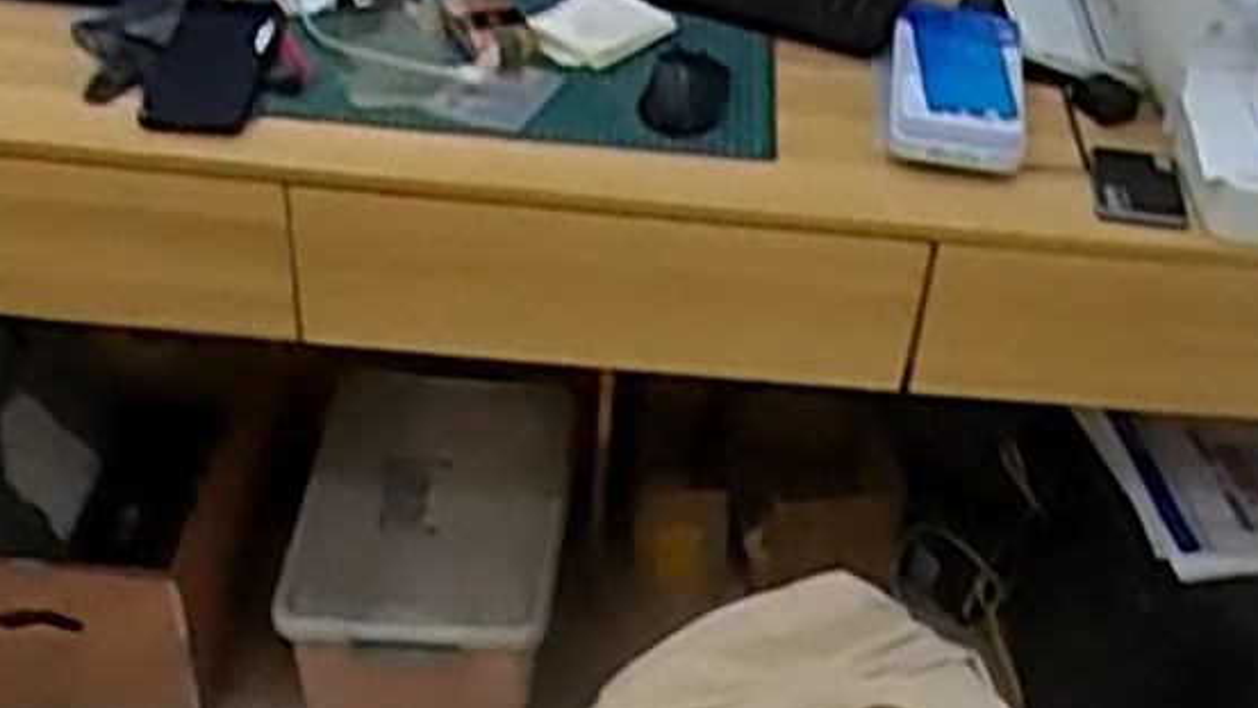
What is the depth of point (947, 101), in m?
1.288
